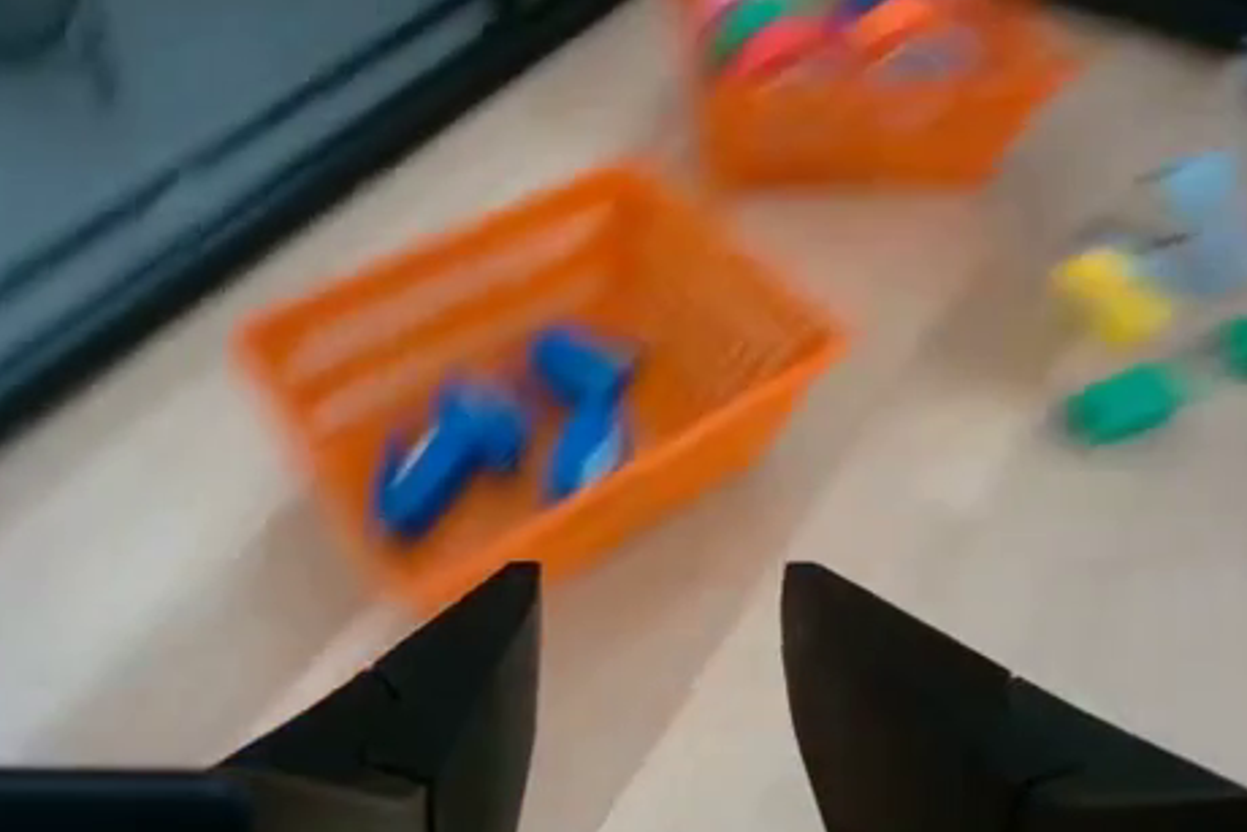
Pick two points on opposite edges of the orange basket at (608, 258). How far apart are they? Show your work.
Actual size ≈ 15.1 cm
Opposite edges: (316, 484), (781, 284)
Size in pixels = √((781 - 316)² + (484 - 284)²) = 506 px
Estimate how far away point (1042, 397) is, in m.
0.321
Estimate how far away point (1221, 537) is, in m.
0.284
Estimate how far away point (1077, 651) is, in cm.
26.0
